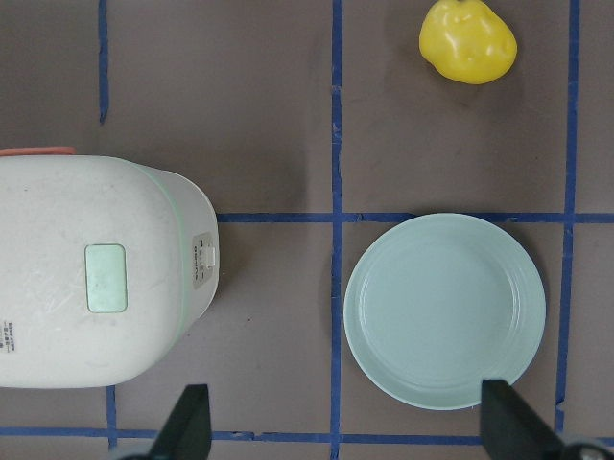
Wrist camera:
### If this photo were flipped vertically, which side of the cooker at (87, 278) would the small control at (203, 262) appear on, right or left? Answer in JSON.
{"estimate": "right"}

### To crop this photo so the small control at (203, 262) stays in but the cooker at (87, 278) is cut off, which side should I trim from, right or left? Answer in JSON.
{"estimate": "left"}

